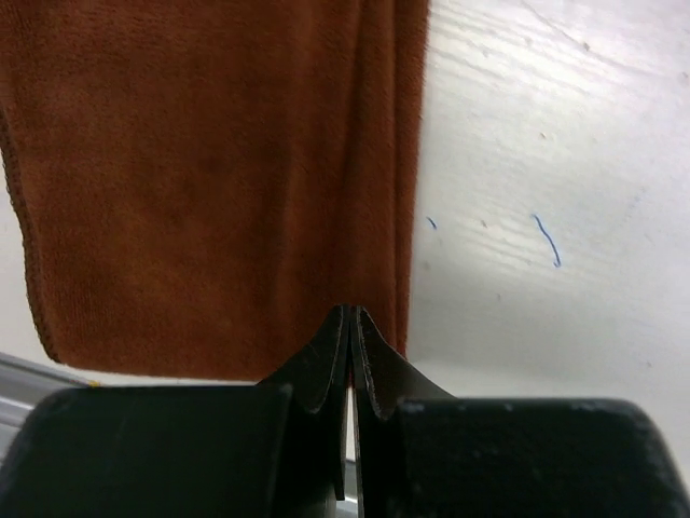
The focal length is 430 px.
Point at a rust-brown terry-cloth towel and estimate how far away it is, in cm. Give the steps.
Position in the image: (211, 153)
Endpoints: (10, 189), (413, 189)
Apparent size = 413 − 10 = 403 px
Real size ≈ 15.8 cm
Depth = focal length × real size / apparent size = 430 × 15.8 / 403 = 16.9 cm
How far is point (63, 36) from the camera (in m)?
0.146
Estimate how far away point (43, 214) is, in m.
0.166
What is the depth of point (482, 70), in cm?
14.3
